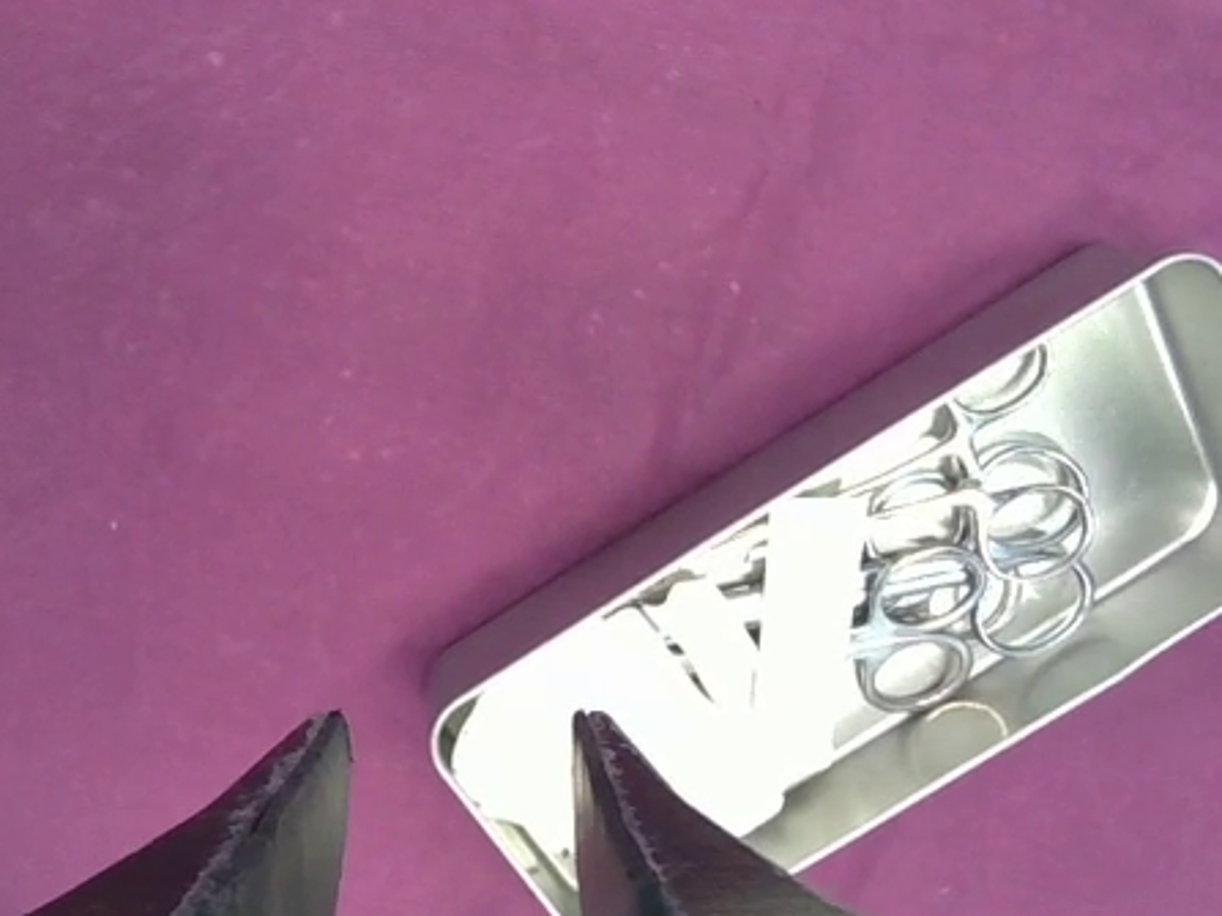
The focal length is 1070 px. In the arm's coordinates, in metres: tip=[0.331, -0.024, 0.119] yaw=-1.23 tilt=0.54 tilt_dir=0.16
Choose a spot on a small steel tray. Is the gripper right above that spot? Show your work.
Small steel tray: at (1155, 397)
Spot straight below the gripper: (432, 516)
Error right in the image ≈ 0.177 m
Error up in the image ≈ 0.026 m
Image right, in the arm's axes = (cos(yaw), sin(yaw)) = (cos(-1.23), sin(-1.23)) = (0.334, -0.942)
Image up, in the arm's axes = (-sin(yaw), cos(yaw)) = (0.942, 0.334)
Move = error right × image right + error up × image up = 0.177 × (0.334, -0.942) + 0.026 × (0.942, 0.334) = (0.084, -0.158) m
Target = tip + move = (0.331, -0.024) + (0.084, -0.158) = (0.415, -0.182) m
Distance to move = √(0.084² + (-0.158)²) = 0.179 m
Lined up (within 0.02 m)? 0.179 ≥ 0.02, so no
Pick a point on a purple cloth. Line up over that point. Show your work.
Purple cloth: at (170, 288)
Spot straight below the gripper: (432, 516)
Error right in the image ≈ -0.054 m
Error up in the image ≈ 0.051 m
Image right, in the arm's axes = (cos(yaw), sin(yaw)) = (cos(-1.23), sin(-1.23)) = (0.334, -0.942)
Image up, in the arm's axes = (-sin(yaw), cos(yaw)) = (0.942, 0.334)
Move = error right × image right + error up × image up = -0.054 × (0.334, -0.942) + 0.051 × (0.942, 0.334) = (0.030, 0.068) m
Target = tip + move = (0.331, -0.024) + (0.030, 0.068) = (0.361, 0.044) m
Distance to move = √(0.030² + 0.068²) = 0.074 m
Lined up before moving (within 0.02 m)? 0.074 ≥ 0.02, so no
